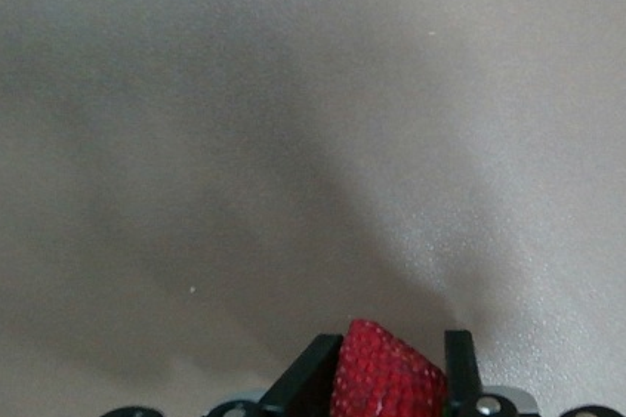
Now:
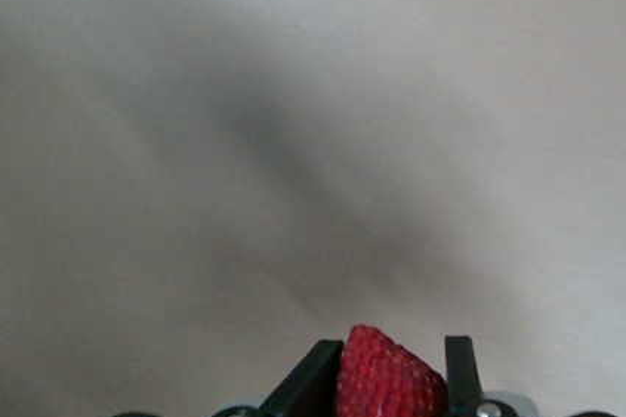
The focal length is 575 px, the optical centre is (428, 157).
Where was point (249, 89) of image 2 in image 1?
out of view
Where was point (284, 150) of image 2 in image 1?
out of view
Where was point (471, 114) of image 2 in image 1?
out of view
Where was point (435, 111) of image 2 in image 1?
out of view
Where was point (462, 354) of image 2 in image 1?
on the gripper
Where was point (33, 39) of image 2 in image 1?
out of view
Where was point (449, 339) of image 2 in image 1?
on the gripper
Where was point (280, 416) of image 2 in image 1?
on the gripper
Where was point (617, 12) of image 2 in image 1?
out of view
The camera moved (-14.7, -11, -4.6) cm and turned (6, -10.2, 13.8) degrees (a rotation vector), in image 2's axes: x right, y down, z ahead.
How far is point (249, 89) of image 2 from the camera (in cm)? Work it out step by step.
In image 1: out of view, so can't triangulate
Estimated depth: about 22.2 cm
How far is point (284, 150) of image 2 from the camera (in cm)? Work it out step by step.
In image 1: out of view, so can't triangulate
Estimated depth: about 22.0 cm
